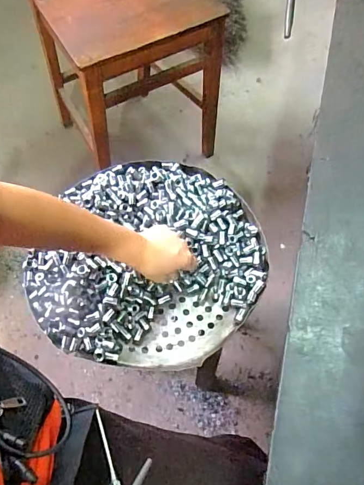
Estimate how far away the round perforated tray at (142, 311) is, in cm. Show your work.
Edge pixels: (21, 265), (268, 265)
True size ≈ 40.3 cm
Size in the image = 268 − 21 = 247 px
Focal length ≈ 400 px
Depth = focal length × true size ÷ size in the image = 400 × 40.3 ÷ 247 = 65.3 cm
